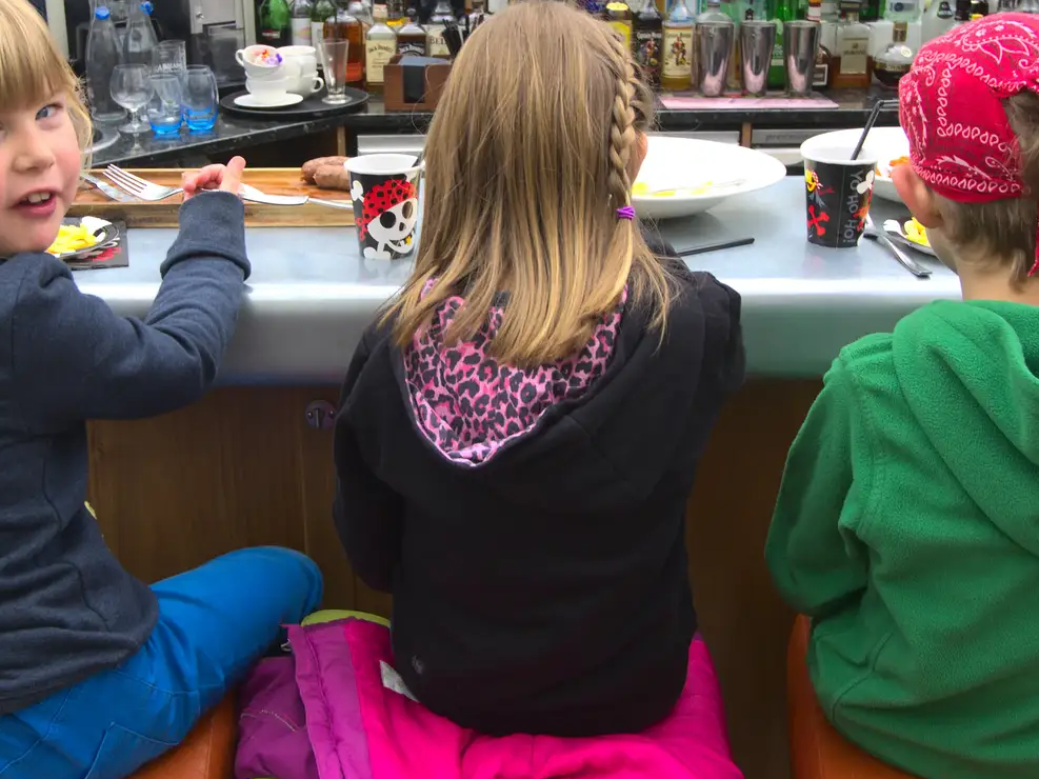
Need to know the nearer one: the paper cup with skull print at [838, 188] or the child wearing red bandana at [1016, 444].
child wearing red bandana
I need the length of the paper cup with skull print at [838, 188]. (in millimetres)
100
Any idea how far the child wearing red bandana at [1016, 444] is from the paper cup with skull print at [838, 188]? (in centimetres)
36.5
